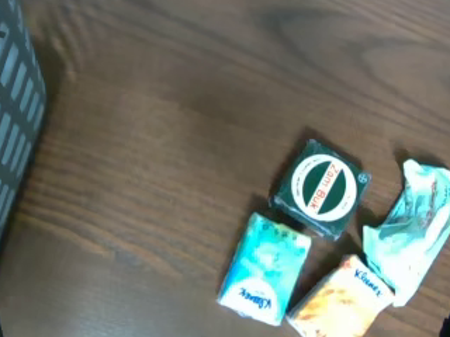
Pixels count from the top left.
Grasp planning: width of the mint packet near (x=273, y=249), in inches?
My estimate is 2.0in.
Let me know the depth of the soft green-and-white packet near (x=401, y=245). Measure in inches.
Roughly 14.3in.
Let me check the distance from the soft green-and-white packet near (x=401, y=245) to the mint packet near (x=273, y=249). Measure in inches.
I'd say 4.0in.
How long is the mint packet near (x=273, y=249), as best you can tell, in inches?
I make the mint packet near (x=273, y=249) about 2.9in.
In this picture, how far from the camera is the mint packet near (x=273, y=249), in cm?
It's roughly 35.7cm from the lens.
